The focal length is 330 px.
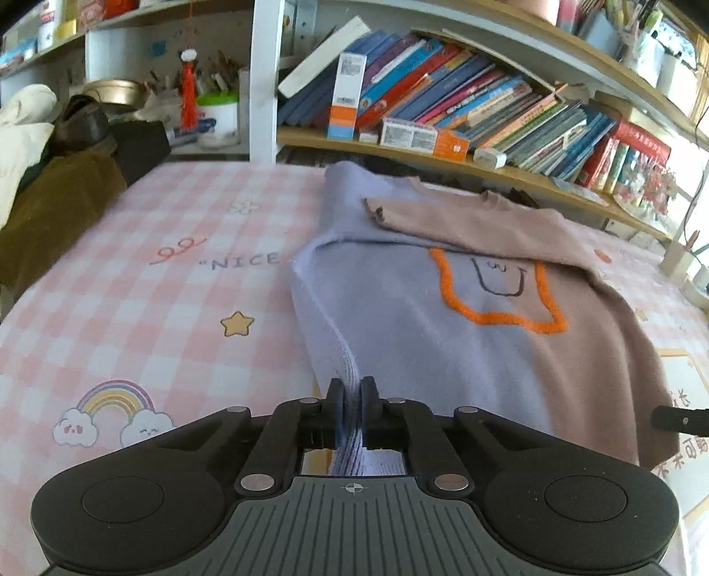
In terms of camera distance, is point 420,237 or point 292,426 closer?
point 292,426

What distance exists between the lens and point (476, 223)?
14.20 inches

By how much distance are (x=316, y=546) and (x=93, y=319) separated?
27.5cm

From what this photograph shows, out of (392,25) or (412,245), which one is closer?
(412,245)

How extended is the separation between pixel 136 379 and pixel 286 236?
0.666 ft

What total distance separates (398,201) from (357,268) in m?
0.126

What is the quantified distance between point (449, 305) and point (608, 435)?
0.578ft

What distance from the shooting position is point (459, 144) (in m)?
0.475

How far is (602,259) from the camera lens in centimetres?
42.0

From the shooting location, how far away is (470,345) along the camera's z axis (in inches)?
9.42

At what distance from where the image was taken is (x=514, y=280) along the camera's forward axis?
30.9cm

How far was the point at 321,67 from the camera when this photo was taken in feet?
1.233

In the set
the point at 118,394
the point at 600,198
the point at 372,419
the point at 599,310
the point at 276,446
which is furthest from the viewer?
the point at 600,198

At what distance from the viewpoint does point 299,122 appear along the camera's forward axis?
0.507 meters

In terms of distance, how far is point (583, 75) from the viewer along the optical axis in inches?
18.55

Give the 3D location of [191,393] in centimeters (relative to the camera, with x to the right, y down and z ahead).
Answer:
(-10.5, 5.6, 18.9)

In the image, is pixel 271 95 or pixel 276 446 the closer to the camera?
pixel 276 446

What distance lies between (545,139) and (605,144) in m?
0.149

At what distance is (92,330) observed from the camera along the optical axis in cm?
20.7

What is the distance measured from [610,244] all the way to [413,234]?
44.7cm

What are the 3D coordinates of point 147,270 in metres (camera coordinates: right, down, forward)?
(-0.194, -0.032, 0.265)

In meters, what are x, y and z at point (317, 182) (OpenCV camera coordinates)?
(-0.054, -0.170, 0.435)

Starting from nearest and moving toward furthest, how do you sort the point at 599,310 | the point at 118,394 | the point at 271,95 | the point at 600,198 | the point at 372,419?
1. the point at 372,419
2. the point at 118,394
3. the point at 599,310
4. the point at 271,95
5. the point at 600,198
